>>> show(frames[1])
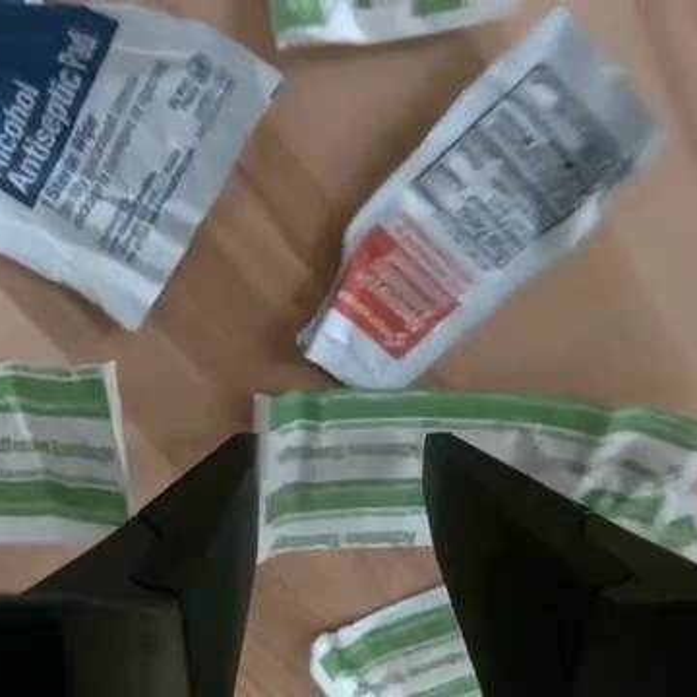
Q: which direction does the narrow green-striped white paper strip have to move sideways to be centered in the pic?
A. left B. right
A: A
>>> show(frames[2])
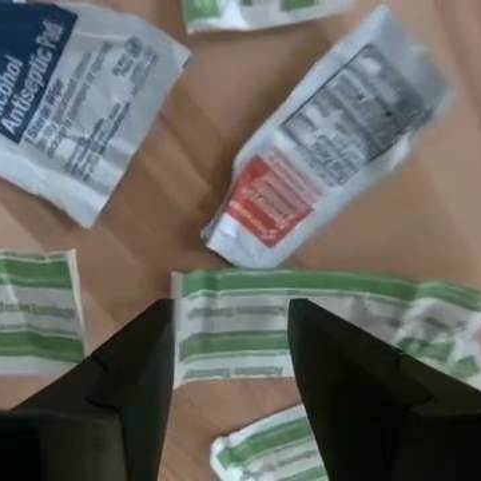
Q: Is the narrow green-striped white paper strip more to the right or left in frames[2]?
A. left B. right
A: B
